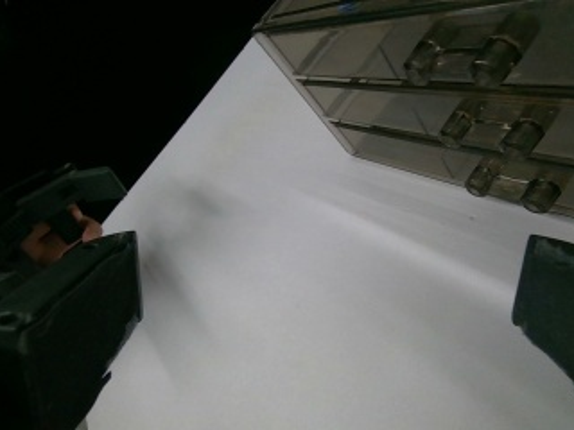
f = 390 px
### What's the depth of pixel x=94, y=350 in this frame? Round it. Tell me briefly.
Roughly 7 centimetres.

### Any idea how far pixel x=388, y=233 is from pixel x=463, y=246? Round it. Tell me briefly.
They're about 4 centimetres apart.

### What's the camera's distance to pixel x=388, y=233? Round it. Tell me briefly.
Somewhere near 21 centimetres.

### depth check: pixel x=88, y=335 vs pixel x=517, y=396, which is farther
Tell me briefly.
Pixel x=517, y=396 sits farther back.

